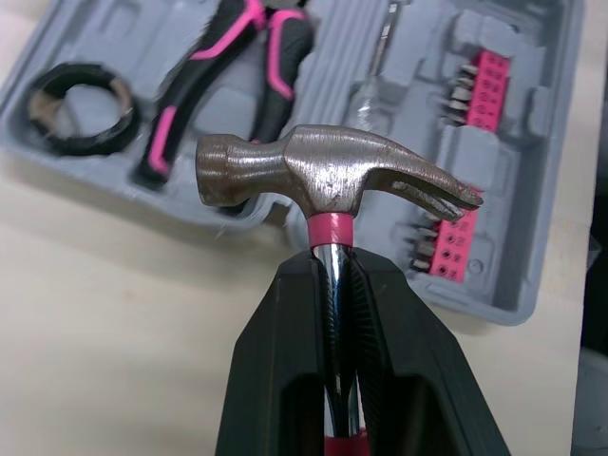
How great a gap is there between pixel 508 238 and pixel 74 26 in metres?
0.23

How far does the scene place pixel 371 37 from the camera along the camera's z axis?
0.18m

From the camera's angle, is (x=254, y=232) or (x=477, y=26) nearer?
(x=254, y=232)

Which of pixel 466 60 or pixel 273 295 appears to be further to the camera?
pixel 466 60

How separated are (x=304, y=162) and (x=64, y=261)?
13.0cm

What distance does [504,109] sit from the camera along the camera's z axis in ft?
0.62

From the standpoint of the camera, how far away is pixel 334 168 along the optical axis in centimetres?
9.5

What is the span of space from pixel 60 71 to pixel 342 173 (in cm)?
14.5

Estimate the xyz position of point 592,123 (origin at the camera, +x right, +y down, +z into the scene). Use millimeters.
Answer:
(170, -64, 212)

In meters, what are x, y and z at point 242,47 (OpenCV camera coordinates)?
(-0.028, -0.090, 0.179)

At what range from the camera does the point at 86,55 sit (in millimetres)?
171

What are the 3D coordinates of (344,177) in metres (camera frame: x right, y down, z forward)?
(0.011, -0.014, 0.095)

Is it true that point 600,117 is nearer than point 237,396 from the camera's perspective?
No

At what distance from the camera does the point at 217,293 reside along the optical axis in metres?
0.17

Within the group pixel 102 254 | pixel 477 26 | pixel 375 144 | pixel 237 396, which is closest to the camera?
pixel 237 396

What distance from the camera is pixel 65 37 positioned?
6.60 inches

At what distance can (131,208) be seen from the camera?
0.563 ft

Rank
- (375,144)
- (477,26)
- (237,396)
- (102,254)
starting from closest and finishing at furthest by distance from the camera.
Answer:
1. (237,396)
2. (375,144)
3. (102,254)
4. (477,26)

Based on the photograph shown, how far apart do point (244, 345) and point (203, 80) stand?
0.14 m

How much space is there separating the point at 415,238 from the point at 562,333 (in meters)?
0.09

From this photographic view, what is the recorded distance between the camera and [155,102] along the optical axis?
0.17 metres

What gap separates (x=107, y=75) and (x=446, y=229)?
170 millimetres

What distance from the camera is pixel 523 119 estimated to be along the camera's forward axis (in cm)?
19.2
